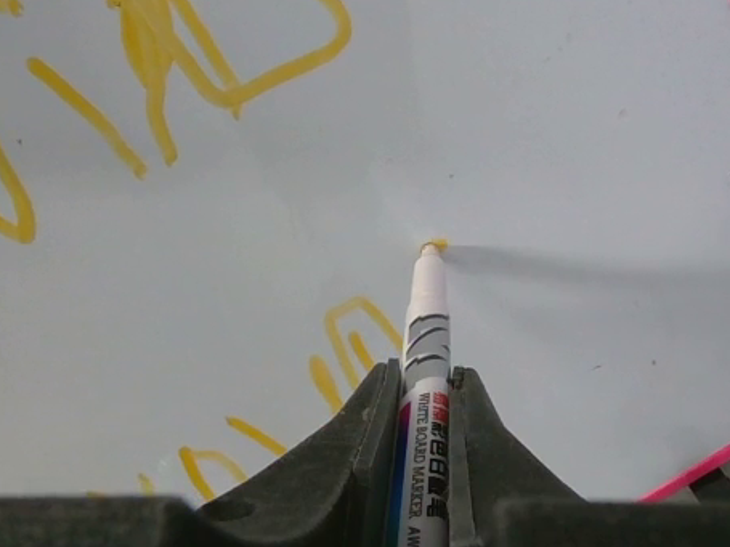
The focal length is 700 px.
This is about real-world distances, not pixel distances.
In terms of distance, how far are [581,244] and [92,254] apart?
0.125 meters

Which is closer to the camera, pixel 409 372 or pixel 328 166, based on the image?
pixel 409 372

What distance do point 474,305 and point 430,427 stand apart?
79 mm

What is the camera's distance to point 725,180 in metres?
0.174

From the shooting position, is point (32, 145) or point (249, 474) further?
point (249, 474)

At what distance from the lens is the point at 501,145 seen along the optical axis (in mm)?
169

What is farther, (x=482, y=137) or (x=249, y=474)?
(x=249, y=474)

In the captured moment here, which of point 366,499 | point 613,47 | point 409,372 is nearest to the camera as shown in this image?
point 366,499

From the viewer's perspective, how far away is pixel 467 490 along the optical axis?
0.078m

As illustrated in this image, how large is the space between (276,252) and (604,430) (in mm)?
120

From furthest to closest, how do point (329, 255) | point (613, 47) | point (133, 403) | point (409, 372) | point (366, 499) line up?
1. point (133, 403)
2. point (329, 255)
3. point (613, 47)
4. point (409, 372)
5. point (366, 499)

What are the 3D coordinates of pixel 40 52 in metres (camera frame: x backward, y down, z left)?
(-0.156, -0.046, 0.067)

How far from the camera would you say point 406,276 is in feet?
0.615

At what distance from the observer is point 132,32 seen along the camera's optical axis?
0.155m

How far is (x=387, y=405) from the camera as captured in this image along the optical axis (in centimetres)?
11.4

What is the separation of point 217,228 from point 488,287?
72 millimetres

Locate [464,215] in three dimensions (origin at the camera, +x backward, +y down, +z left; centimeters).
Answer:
(-17.8, -1.5, -2.6)

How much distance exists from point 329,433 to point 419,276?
0.240 ft

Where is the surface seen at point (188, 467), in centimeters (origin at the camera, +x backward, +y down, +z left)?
(-22.1, 6.0, 5.4)

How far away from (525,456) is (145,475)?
0.164m

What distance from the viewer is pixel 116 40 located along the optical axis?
156mm

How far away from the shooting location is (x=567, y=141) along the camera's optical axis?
0.552ft

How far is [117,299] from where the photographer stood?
189 mm
